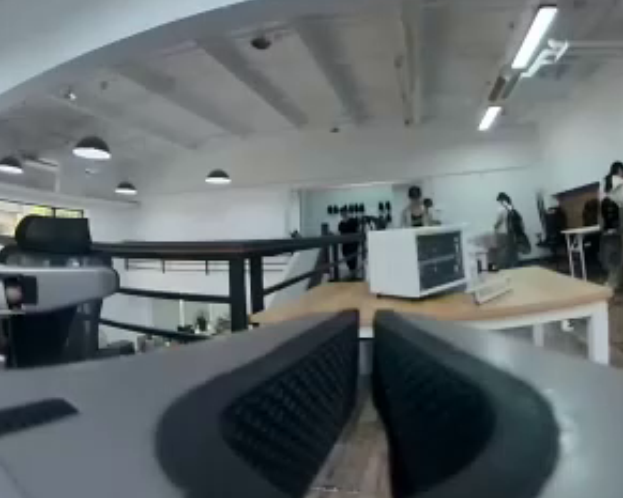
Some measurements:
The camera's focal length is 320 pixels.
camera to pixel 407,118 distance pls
17.8 feet.
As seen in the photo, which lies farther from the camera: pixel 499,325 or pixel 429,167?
Pixel 429,167.
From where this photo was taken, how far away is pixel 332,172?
18.9 feet.
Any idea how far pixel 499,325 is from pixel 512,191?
16.5 feet.
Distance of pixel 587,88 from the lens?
11.0 feet.
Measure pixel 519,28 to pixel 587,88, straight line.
5.9 feet.
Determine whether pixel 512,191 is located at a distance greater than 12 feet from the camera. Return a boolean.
True
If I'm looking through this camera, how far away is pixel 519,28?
9.1 feet.
